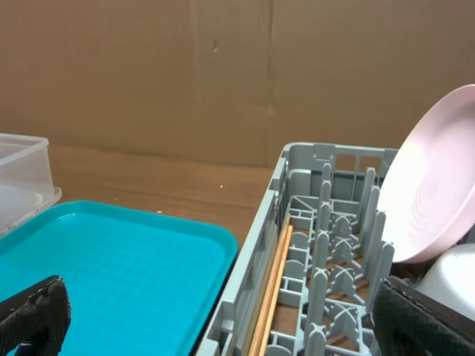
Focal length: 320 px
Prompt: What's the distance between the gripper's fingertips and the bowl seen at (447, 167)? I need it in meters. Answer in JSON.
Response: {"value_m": 0.31}

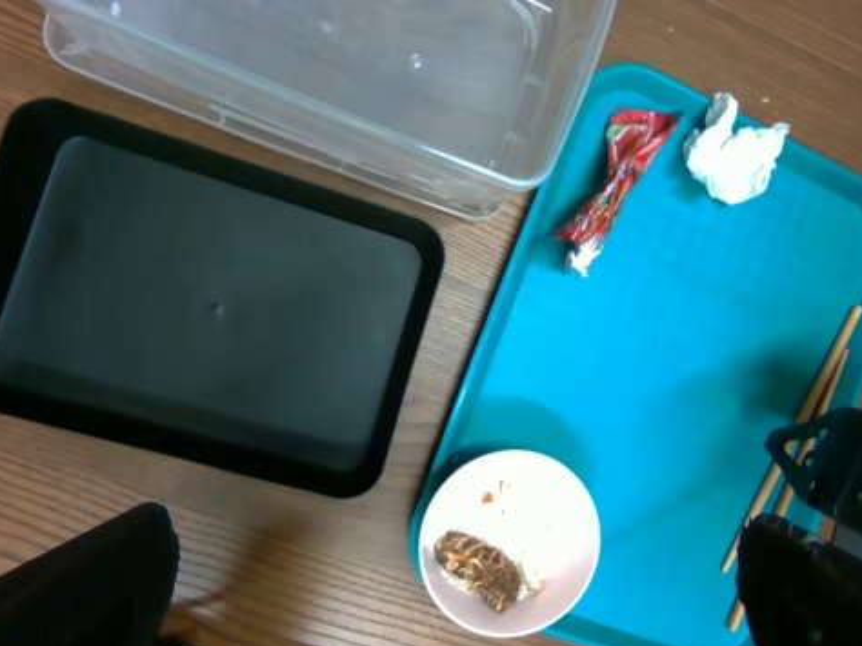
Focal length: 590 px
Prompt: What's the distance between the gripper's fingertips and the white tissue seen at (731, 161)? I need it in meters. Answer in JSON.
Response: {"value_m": 0.42}

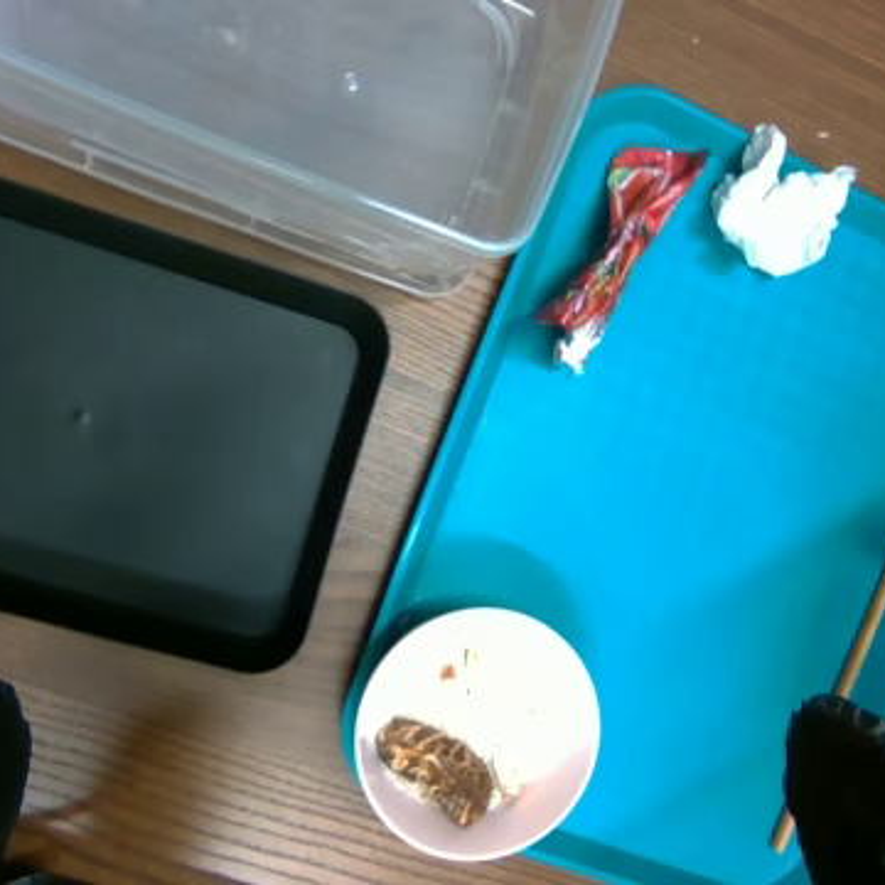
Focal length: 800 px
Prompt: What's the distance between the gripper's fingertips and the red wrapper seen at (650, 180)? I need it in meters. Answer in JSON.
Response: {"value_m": 0.39}

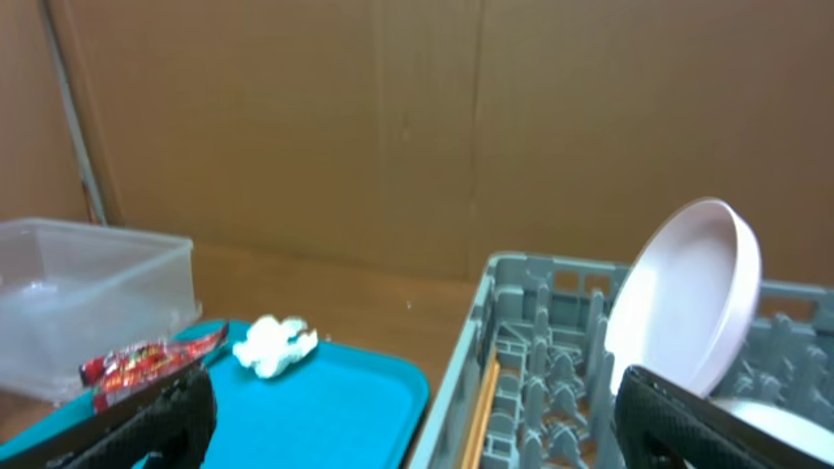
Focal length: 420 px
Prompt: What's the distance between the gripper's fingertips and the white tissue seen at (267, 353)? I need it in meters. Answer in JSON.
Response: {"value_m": 0.37}

